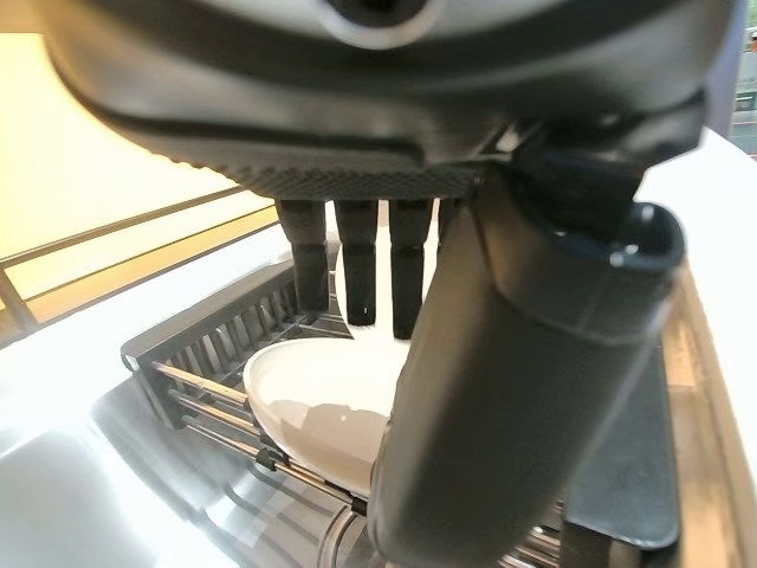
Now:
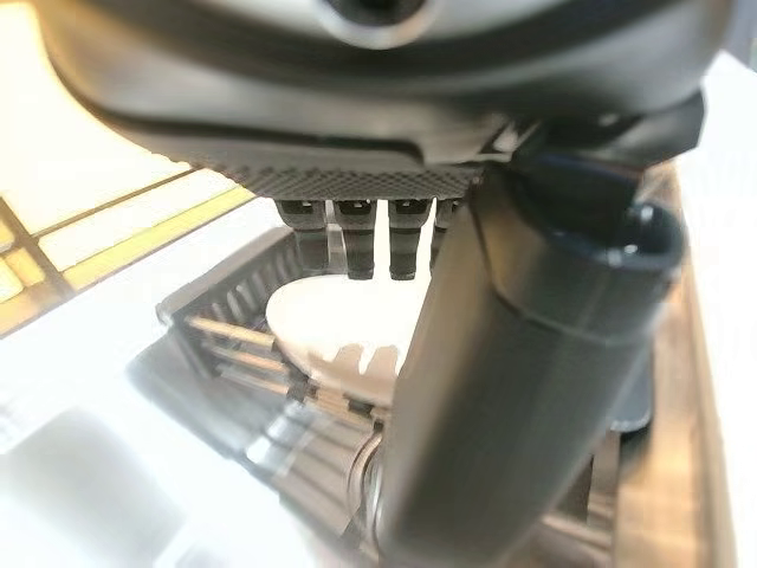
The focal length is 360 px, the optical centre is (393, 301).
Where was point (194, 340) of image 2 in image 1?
[160, 386]
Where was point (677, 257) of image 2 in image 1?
on the gripper
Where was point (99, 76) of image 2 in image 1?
on the gripper
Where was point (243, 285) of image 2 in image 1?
[222, 326]
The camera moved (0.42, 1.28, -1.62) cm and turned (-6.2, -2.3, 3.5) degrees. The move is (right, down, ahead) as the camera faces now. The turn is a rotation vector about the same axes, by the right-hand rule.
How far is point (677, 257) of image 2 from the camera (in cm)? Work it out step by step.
Match in image 1: it moves with the camera, so can't triangulate
Depth ≈ 5.3 cm
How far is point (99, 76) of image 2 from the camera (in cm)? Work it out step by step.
Match in image 1: it moves with the camera, so can't triangulate
Depth ≈ 4.6 cm
